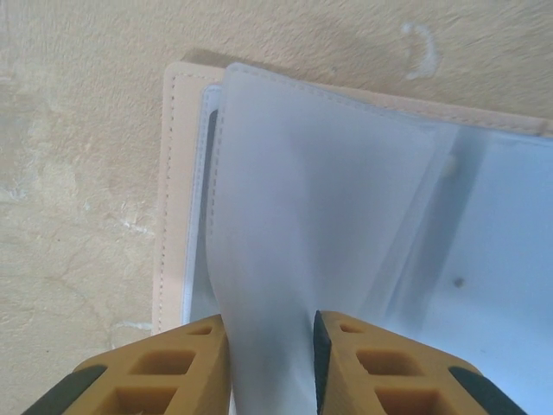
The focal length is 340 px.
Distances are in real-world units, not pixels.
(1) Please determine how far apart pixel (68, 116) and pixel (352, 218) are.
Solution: 0.100 metres
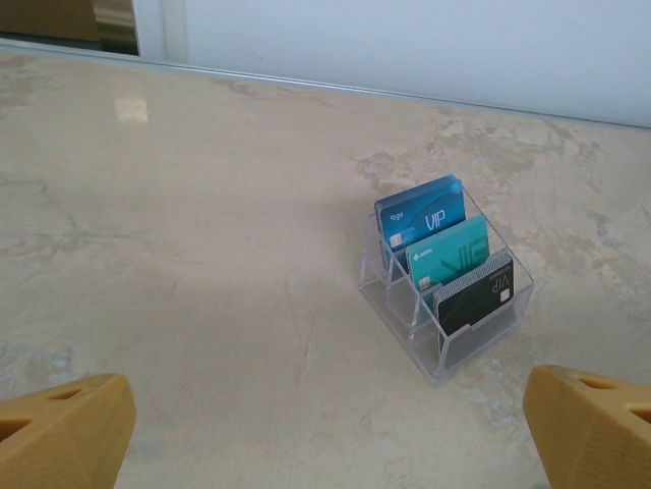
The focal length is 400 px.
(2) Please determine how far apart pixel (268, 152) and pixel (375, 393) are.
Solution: 0.257 metres
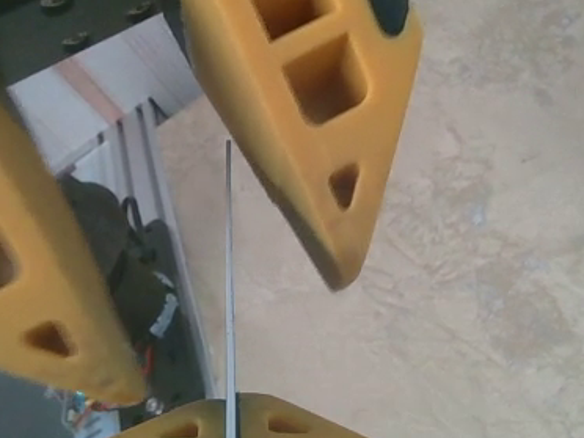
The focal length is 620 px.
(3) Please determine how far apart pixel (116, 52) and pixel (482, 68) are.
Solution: 0.403 metres
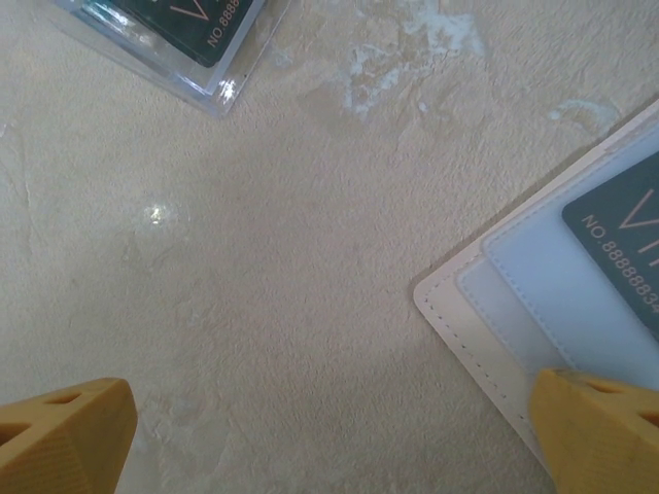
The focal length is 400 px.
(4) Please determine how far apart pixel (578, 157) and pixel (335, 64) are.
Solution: 0.073 metres
